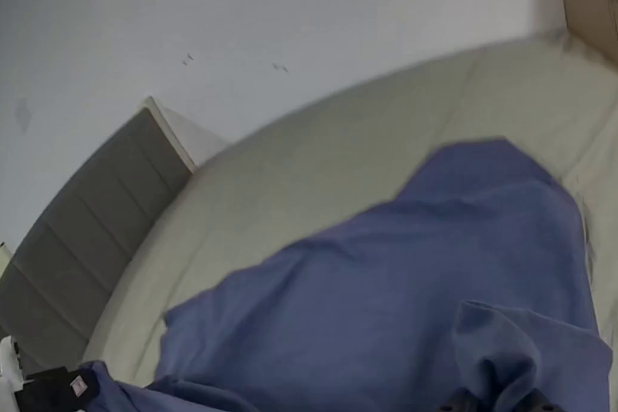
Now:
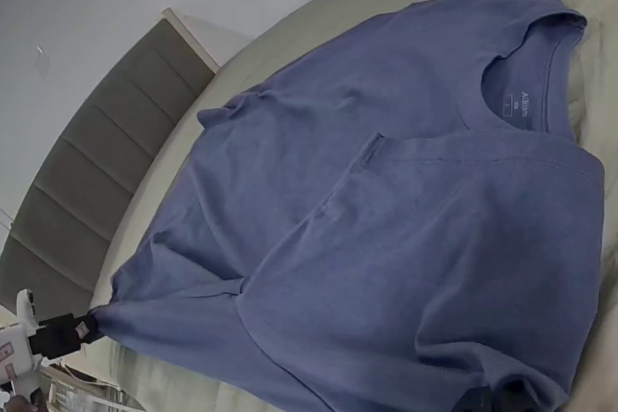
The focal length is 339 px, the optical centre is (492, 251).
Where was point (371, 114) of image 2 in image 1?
[395, 300]
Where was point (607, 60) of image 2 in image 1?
[594, 252]
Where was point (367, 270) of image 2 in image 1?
out of view
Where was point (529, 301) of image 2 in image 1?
out of view
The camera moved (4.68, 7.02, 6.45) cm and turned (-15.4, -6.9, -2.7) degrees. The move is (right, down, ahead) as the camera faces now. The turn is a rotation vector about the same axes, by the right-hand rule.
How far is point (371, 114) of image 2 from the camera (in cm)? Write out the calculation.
Match in image 1: (395, 300)
Lens distortion: too large to triangulate
Depth ~ 25.4 cm
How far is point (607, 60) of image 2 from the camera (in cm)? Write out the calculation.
Match in image 1: (594, 252)
Lens distortion: too large to triangulate
Depth ~ 22.3 cm
